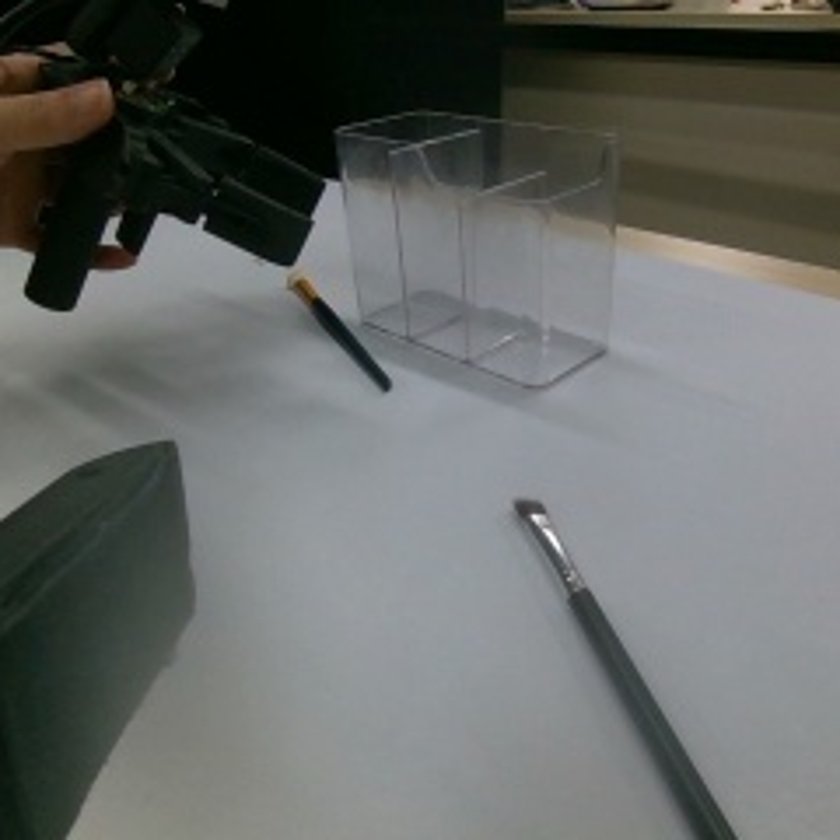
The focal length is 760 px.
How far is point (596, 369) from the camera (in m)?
0.352
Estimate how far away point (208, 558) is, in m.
0.253
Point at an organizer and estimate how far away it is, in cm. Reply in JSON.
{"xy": [481, 194], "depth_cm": 30.7}
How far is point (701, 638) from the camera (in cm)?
21.1
